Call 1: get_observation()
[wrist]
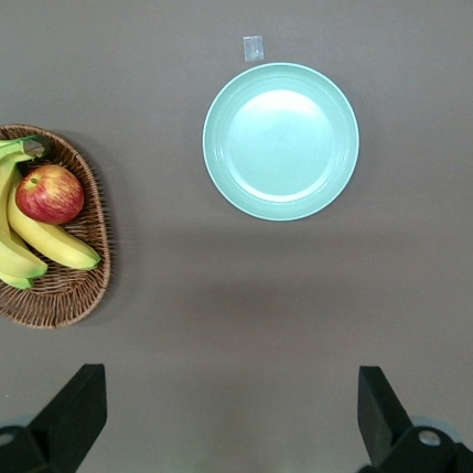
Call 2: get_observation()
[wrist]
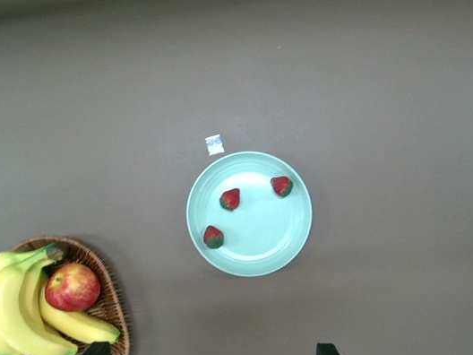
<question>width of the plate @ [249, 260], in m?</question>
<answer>about 0.199 m</answer>
